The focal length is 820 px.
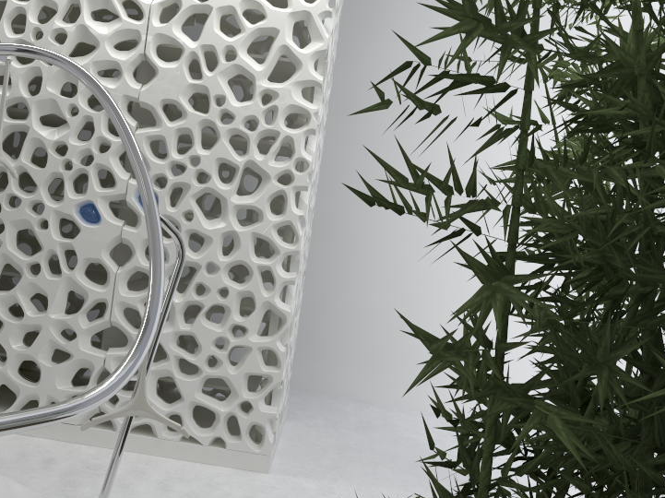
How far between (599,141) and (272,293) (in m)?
2.54

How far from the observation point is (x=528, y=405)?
1505 millimetres

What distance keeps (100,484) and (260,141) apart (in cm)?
205

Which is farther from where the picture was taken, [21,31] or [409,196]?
[409,196]

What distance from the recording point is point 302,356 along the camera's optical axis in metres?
6.80

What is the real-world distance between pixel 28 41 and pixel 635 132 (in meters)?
3.80

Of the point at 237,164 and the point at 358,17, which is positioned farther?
the point at 358,17

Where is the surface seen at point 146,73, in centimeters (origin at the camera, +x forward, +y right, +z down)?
(489, -113, -106)

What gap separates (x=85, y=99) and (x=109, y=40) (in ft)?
1.16

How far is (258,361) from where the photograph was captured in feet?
14.8

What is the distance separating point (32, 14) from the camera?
4.51 meters

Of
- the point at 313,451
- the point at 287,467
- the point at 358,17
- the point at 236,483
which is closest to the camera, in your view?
the point at 236,483

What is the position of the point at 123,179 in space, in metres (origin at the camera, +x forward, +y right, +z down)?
(4.50, -1.17, -0.39)

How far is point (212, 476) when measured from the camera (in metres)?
4.36

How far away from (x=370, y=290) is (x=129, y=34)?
3.09 m

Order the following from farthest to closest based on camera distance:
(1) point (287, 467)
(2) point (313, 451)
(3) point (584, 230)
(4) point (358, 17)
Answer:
(4) point (358, 17), (2) point (313, 451), (1) point (287, 467), (3) point (584, 230)

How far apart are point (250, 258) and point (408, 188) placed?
302cm

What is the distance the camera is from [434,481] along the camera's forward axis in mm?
1834

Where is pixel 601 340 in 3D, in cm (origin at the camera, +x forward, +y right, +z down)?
(152, 49, 17)

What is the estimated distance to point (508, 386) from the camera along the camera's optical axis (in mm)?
1486

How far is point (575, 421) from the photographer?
185 cm

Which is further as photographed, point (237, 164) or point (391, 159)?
point (391, 159)

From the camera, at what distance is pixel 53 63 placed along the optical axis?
3775mm
